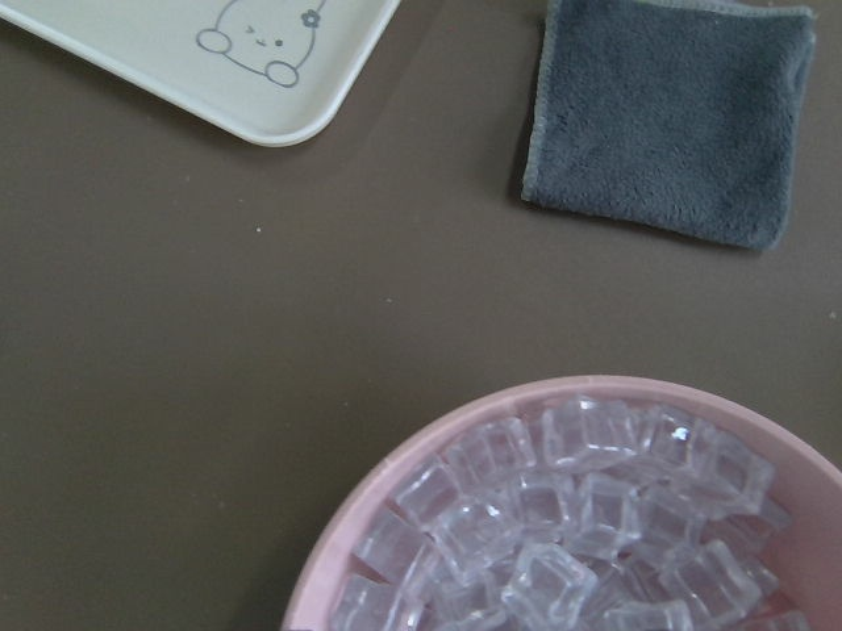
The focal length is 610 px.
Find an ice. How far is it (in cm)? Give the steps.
Pixel: (550, 585)
Opposite edges: (515, 572), (581, 607)
Size in the image = sqrt((581 - 515)^2 + (607 - 572)^2) = 75 px
True size ≈ 2.8 cm
Distance from the camera = focal length * true size / size in the image = 610 * 2.8 / 75 = 22.8 cm
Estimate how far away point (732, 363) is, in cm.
28.7
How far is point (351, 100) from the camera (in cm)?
31.5
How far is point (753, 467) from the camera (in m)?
0.19
